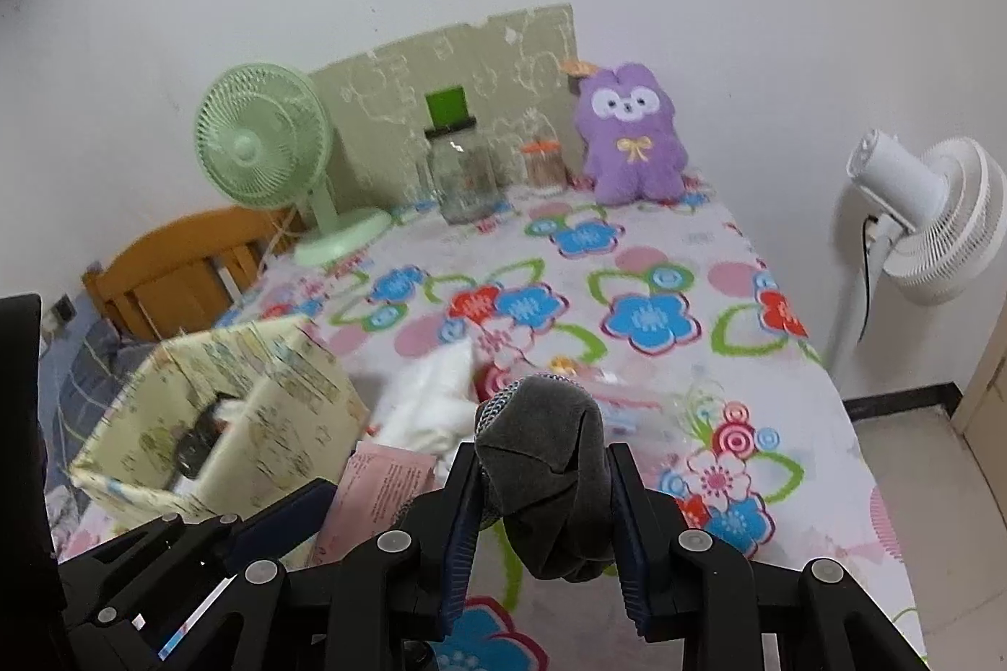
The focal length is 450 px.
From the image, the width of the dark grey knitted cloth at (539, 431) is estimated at 3 centimetres.
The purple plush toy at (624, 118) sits 52 centimetres from the camera.
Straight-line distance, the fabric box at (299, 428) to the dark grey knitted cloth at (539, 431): 20 centimetres.
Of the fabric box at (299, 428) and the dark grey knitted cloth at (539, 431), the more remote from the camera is the fabric box.
